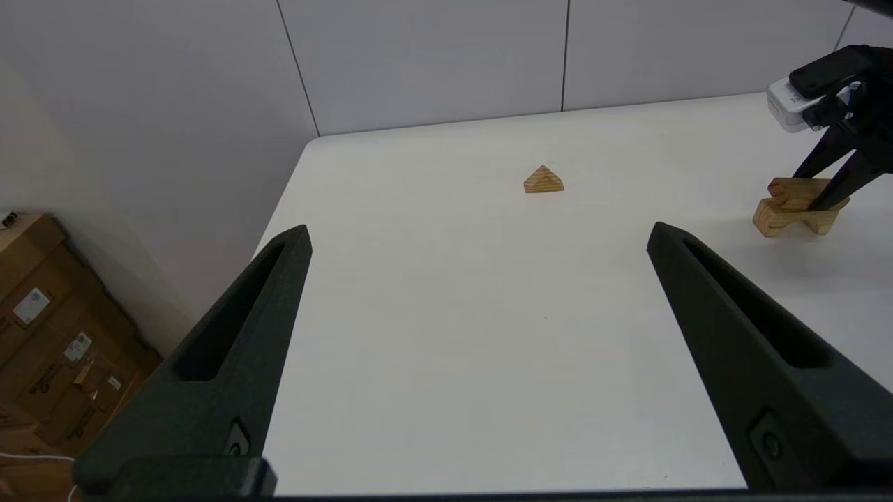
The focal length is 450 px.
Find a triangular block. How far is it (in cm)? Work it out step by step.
Pixel: (543, 180)
Edge pixels: (525, 180), (560, 178)
Span in the image = √((560 - 525)² + (180 - 178)²) = 35 px
Real span ≈ 4.2 cm
Depth = focal length × real span / span in the image = 450 × 4.2 / 35 = 54.0 cm
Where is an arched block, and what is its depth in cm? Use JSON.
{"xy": [785, 219], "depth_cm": 43.8}
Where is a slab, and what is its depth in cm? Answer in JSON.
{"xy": [802, 189], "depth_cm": 42.4}
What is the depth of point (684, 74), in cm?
68.3
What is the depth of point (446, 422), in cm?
33.9
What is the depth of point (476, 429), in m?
0.332
